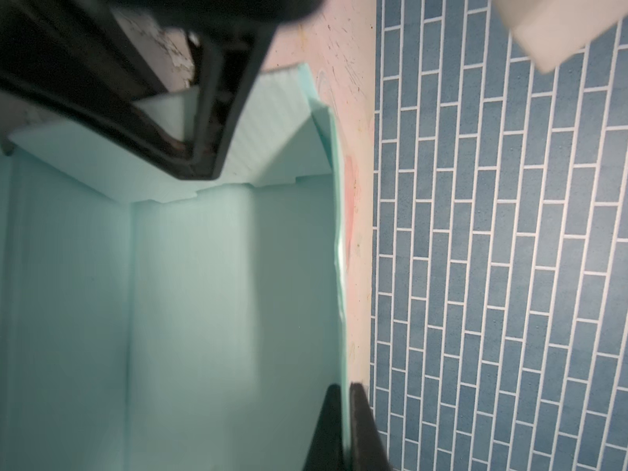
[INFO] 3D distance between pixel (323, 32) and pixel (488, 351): 0.656 m
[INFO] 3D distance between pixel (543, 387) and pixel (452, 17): 0.757 m
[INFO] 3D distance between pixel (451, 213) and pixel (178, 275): 0.562 m
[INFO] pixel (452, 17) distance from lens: 0.525 m
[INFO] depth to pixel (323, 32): 0.325 m
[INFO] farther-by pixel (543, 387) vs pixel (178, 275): 0.362 m
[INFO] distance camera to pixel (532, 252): 0.503 m
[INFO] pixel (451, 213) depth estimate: 0.564 m
